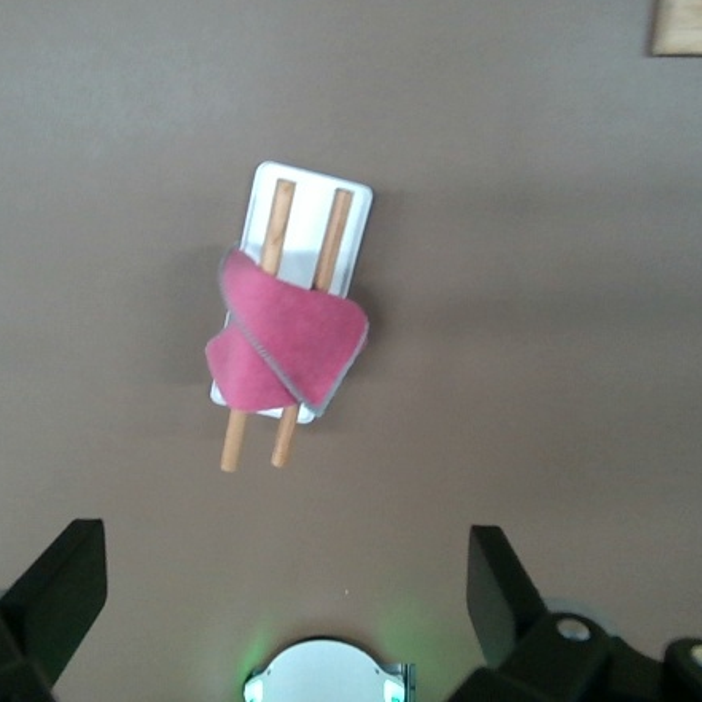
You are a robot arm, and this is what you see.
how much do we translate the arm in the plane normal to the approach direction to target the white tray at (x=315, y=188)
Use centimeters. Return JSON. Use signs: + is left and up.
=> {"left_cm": 0.0, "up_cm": 15.1}
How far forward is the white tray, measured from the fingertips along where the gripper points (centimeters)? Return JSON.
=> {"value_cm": 40.3}
